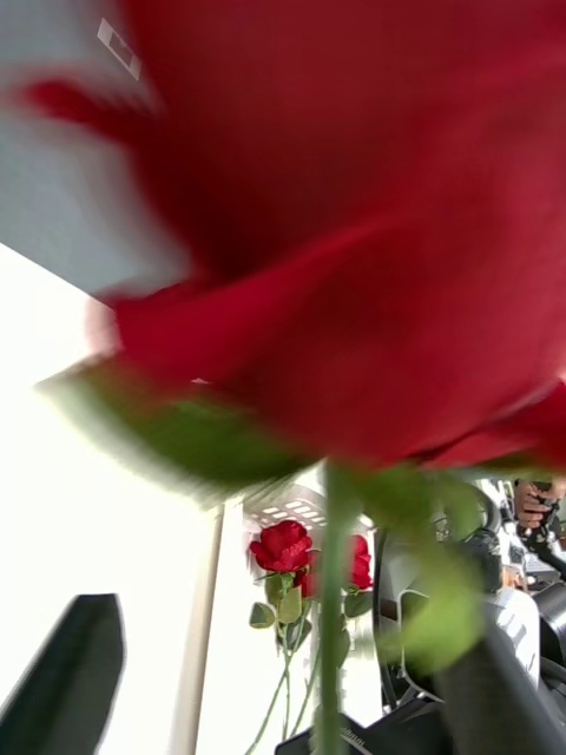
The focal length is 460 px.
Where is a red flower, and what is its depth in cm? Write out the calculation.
Location: (283, 546)
Endpoints: (256, 558), (309, 538)
Span in pixels = sqrt((309 - 256)^2 + (558 - 538)^2) = 57 px
Actual span ≈ 8.0 cm
Distance = focal length * actual span / span in pixels = 460 * 8.0 / 57 = 64.6 cm
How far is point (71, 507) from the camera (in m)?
0.45
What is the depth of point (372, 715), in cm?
62.7
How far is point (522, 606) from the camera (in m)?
0.15
